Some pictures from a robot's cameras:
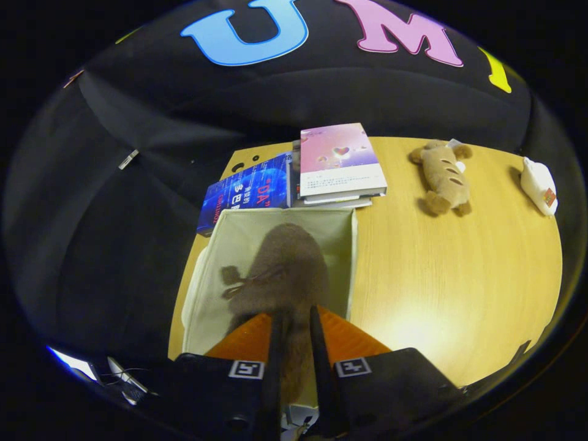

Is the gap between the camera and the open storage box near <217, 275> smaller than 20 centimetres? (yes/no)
No
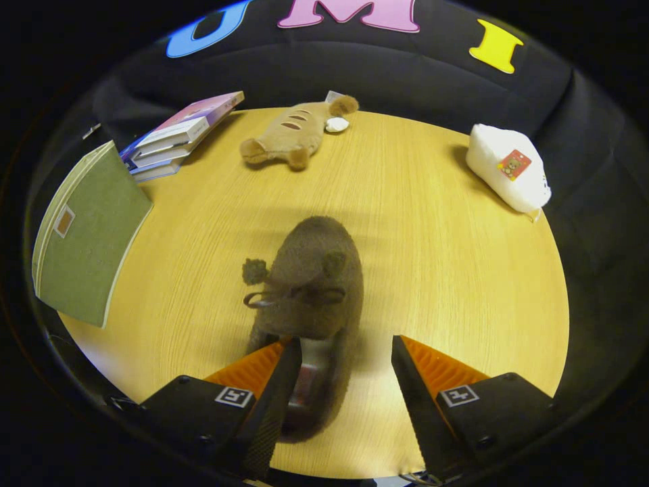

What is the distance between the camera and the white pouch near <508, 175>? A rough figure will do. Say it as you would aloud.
Twenty-one centimetres
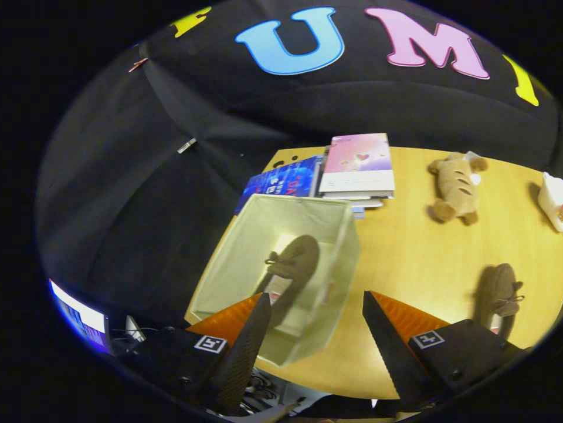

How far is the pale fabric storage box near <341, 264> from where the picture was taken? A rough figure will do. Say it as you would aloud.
Twenty-six centimetres
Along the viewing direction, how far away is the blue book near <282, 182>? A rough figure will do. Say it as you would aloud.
Fifty-three centimetres
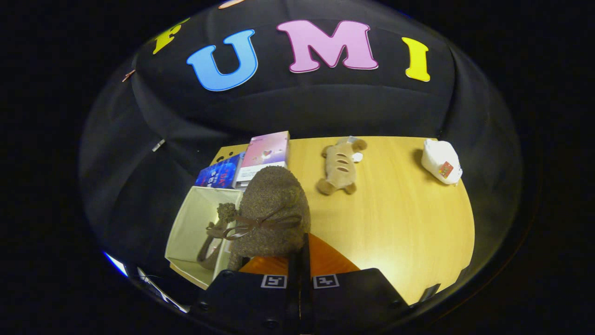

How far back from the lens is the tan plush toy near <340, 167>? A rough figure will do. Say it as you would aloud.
Forty-four centimetres
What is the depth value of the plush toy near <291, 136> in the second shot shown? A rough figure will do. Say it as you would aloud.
Thirty centimetres
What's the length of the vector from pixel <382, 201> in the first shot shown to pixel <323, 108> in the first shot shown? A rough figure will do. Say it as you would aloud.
Thirty-seven centimetres
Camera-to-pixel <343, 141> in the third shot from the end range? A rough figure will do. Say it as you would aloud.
Thirty-seven centimetres
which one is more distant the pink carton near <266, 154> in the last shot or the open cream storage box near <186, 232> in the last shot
The pink carton
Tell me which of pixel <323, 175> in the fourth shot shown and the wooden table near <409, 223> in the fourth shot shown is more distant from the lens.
Pixel <323, 175> in the fourth shot shown
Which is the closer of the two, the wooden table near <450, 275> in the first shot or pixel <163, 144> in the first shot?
The wooden table near <450, 275> in the first shot
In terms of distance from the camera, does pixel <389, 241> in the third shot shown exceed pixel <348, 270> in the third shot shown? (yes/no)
Yes
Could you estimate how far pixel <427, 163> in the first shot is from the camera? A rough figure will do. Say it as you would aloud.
Thirty-seven centimetres
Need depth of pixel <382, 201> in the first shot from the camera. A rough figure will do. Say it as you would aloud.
Forty-one centimetres
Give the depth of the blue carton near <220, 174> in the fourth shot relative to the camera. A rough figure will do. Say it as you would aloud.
Fifty-two centimetres
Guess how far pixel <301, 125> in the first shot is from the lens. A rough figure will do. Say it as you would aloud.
Fifty-eight centimetres
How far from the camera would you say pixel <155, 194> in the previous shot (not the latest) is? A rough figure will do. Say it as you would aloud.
Seventy-four centimetres
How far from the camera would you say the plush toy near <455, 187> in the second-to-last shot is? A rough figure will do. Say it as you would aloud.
Twenty-eight centimetres
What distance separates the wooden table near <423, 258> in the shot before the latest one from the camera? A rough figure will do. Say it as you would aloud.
Thirty centimetres
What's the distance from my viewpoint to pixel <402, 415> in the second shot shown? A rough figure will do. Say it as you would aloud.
Sixteen centimetres
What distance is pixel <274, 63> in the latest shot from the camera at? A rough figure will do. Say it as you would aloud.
Forty-two centimetres
